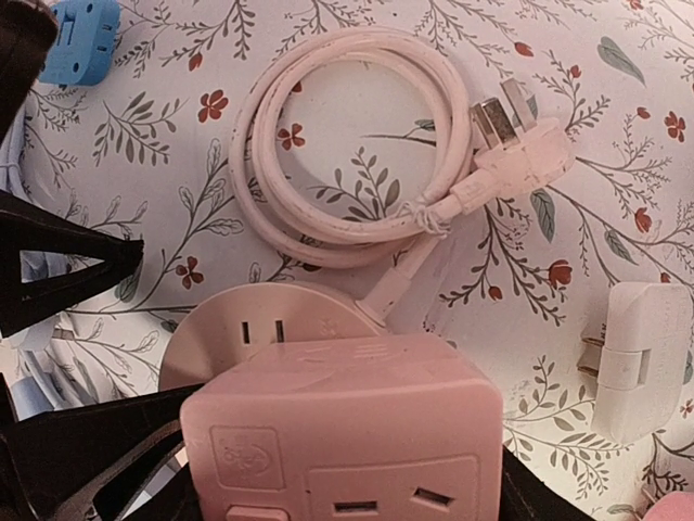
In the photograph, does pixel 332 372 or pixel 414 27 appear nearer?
pixel 332 372

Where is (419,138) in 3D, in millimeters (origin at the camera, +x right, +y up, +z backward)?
(29, 50, -147)

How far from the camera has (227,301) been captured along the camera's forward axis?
124mm

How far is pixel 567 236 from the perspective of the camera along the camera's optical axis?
13.8cm

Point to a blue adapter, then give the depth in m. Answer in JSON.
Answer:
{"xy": [81, 37], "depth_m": 0.145}

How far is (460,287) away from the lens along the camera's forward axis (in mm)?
143

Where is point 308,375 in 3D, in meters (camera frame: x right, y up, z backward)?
(-0.008, -0.024, -0.073)

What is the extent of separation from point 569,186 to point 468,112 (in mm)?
54

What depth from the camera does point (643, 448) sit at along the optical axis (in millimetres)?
129

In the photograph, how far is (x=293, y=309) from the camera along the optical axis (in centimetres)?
12.1

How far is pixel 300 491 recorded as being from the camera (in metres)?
0.057

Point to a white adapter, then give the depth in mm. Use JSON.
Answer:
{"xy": [634, 359], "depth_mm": 104}

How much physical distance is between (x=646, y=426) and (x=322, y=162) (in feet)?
0.585

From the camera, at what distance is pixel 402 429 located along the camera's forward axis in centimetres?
5.8

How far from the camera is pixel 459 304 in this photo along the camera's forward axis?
143 mm

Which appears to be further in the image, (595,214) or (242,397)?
(595,214)

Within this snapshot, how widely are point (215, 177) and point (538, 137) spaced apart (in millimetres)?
132

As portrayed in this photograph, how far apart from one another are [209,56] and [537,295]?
0.190 m

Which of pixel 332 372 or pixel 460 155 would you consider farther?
pixel 460 155
